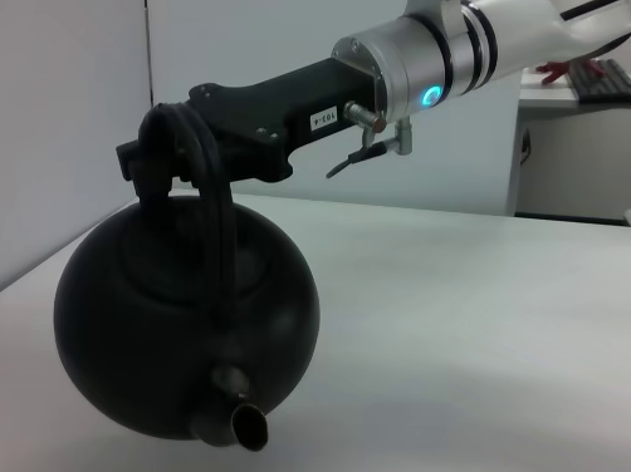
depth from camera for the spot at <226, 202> About 33.8 cm
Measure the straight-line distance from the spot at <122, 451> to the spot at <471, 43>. About 30.7 cm
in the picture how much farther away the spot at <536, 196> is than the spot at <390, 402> About 178.6 cm
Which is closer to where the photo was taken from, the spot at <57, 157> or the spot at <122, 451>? The spot at <122, 451>
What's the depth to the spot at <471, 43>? About 43.9 cm
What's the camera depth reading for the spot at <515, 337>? About 57.2 cm
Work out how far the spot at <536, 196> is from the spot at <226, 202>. About 205.7 cm
